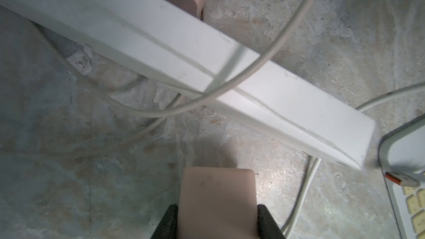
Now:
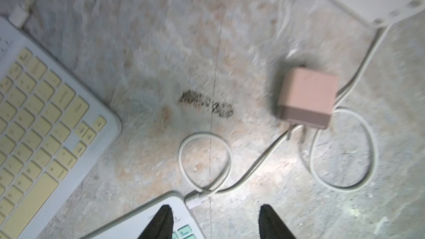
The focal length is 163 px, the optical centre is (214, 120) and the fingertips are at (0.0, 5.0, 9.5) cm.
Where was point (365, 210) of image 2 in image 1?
out of view
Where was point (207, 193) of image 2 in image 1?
out of view
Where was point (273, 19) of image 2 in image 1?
[170, 161]
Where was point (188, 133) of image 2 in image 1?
out of view
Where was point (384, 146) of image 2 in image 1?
out of view
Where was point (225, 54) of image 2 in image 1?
[104, 224]
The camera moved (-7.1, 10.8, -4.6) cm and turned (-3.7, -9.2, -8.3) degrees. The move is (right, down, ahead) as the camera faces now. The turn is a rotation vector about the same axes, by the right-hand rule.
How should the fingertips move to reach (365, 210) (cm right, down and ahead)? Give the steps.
In image 1: out of view, so can't triangulate
Depth: about 17.9 cm
Right of the camera: about 16.6 cm
Down from the camera: about 9.2 cm
From the fingertips = (right, down, depth) - fingertips = (16.6, 9.2, 17.9) - (0.0, 5.0, 9.5) = (16.6, 4.2, 8.4) cm
Would closing now pinch that exact spot? no
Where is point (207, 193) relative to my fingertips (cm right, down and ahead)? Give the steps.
In image 1: out of view, so can't triangulate
Depth: about 17.7 cm
Right of the camera: about -0.8 cm
Down from the camera: about 7.4 cm
From the fingertips = (right, down, depth) - fingertips = (-0.8, 7.4, 17.7) - (0.0, 5.0, 9.5) = (-0.8, 2.4, 8.2) cm
Would closing now pinch that exact spot? no
